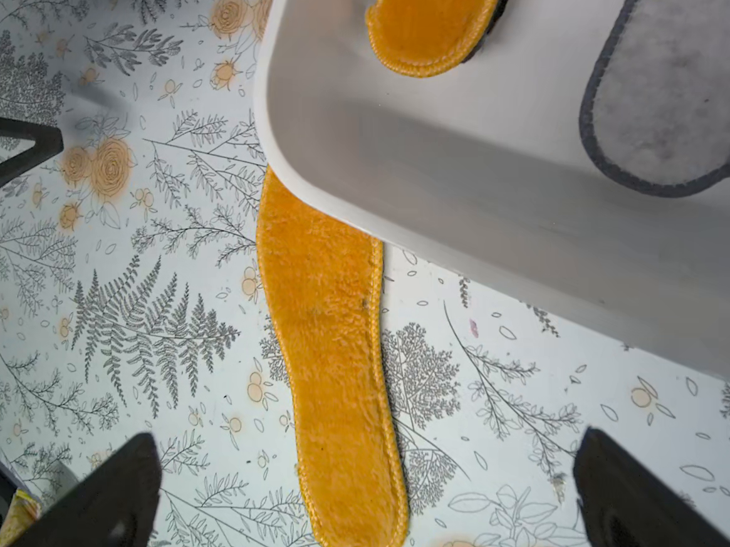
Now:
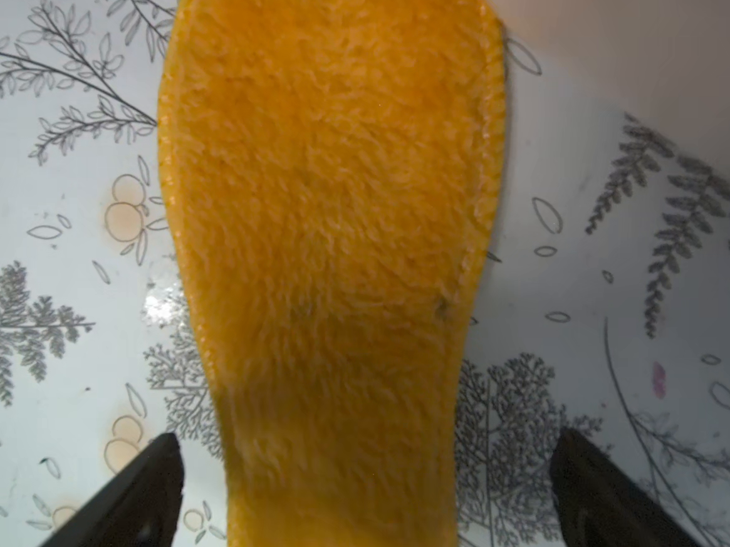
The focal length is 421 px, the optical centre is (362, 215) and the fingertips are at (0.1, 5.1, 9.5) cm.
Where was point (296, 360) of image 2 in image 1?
[310, 333]
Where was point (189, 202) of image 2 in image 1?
[267, 273]
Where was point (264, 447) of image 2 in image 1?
[303, 374]
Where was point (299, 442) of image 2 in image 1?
[316, 370]
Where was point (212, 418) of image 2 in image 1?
[286, 368]
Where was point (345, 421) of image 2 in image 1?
[331, 358]
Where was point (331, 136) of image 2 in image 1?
[315, 238]
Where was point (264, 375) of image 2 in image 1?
[299, 341]
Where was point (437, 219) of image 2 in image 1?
[356, 265]
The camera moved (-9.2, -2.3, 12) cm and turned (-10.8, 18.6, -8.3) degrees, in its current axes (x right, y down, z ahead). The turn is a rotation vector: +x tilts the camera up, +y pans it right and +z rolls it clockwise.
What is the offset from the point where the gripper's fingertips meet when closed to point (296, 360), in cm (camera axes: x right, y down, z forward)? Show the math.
In image 1: (310, 333)
Lens distortion: small
Without the rotation = (310, 333) rotated by (10.8, -18.6, 8.3) degrees = (152, 238)
Disparity in x = 152 - 296 = -144 px
Pixels from centre = 152 - 362 = -210 px
Depth = (focal length * move right - pixels from centre * move ahead) / disparity = (421 * (-9.2) - (-210) * 12) / (-144) = (-3873.2 - (-2520)) / (-144) = -1353.2 / (-144) = 9.4 cm
Right of the camera ≈ -1.5 cm
Down from the camera ≈ 3.0 cm
From the fingertips = (right, down, depth) - fingertips = (-1.5, 3.0, 9.4) - (0.1, 5.1, 9.5) = (-1.6, -2.1, -0.1) cm
Between the fingers? no
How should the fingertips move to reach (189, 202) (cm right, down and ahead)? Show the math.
In image 1: (267, 273)
Lens distortion: small
Without the rotation = (267, 273) rotated by (10.8, -18.6, 8.3) degrees = (104, 168)
Disparity in x = 104 - 189 = -85 px
Pixels from centre = 104 - 362 = -258 px
Depth = (focal length * move right - pixels from centre * move ahead) / disparity = (421 * (-9.2) - (-258) * 12) / (-85) = (-3873.2 - (-3096)) / (-85) = -777.2 / (-85) = 9.1 cm
Right of the camera = (x - centre x) * depth / focal length = (189 - 362) * 9.1 / 421 = -3.7 cm
Down from the camera = (y - centre y) * depth / focal length = (202 - 215) * 9.1 / 421 = -0.3 cm
From the fingertips = (right, down, depth) - fingertips = (-3.7, -0.3, 9.1) - (0.1, 5.1, 9.5) = (-3.8, -5.4, -0.4) cm
Between the fingers? no
